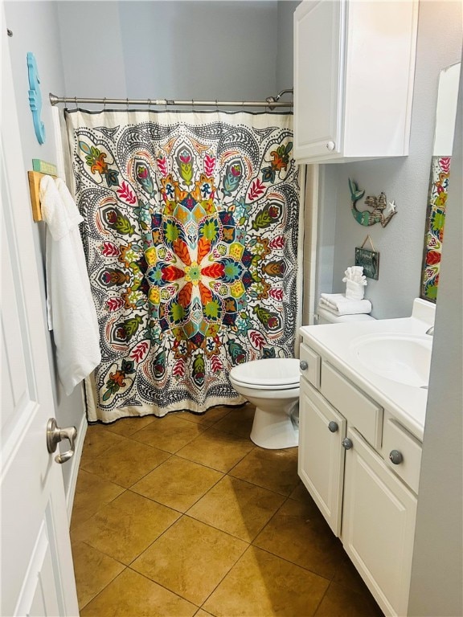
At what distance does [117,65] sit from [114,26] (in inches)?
8.4

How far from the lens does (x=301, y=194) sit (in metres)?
2.62

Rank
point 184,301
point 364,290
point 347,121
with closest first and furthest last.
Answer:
1. point 347,121
2. point 364,290
3. point 184,301

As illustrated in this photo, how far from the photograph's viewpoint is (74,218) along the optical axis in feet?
6.04

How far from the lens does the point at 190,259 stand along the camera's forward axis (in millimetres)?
2604

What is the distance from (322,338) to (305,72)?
120 centimetres

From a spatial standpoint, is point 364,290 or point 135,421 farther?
point 135,421

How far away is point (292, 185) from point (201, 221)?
1.87ft

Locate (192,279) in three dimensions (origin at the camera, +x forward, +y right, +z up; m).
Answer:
(2.64, -0.23, 0.17)

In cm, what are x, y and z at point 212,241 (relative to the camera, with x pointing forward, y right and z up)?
(261, -11, 39)

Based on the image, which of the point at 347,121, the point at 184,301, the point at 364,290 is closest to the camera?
the point at 347,121

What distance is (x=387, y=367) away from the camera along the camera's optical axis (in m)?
1.61

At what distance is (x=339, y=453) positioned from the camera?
5.07 feet

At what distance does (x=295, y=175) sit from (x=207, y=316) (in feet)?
3.18

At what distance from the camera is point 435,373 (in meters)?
0.81

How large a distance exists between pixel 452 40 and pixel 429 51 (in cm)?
11

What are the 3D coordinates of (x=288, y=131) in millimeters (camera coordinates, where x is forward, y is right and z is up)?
(2535, 323, 996)

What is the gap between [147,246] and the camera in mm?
2553

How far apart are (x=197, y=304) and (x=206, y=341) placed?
0.79ft

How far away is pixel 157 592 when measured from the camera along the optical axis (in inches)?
63.1

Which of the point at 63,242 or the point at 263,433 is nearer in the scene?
the point at 63,242

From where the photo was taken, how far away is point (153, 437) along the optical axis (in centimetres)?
259

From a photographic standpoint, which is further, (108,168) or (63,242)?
(108,168)
